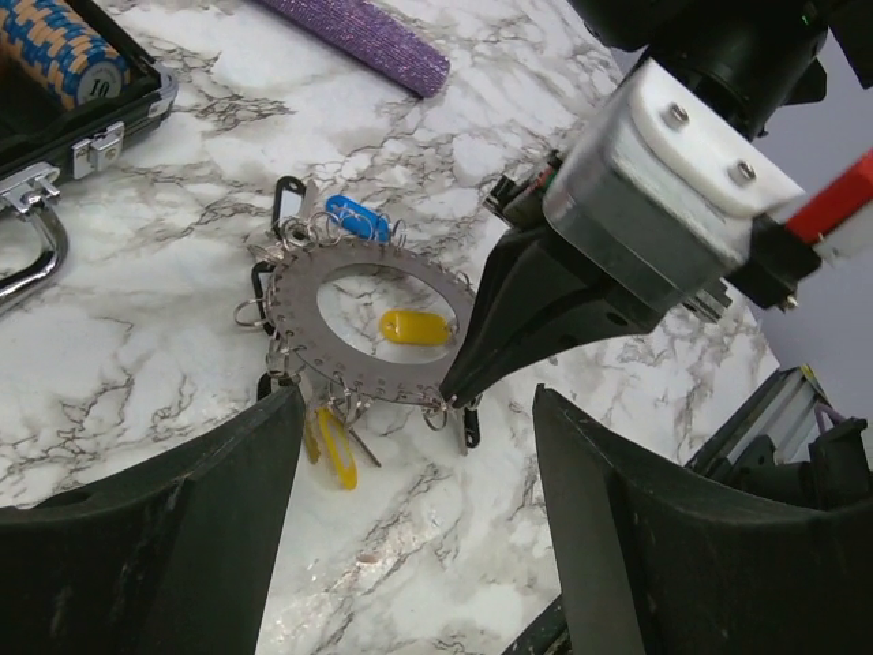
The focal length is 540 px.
> Using top-left origin pixel coordinates, which of the blue-capped key at (362,221) or the purple microphone has the minimum vertical coordinate?
the purple microphone
> If the items were listed from top to bottom as they appear in the image, would the blue-capped key at (362,221) come after the purple microphone?
yes
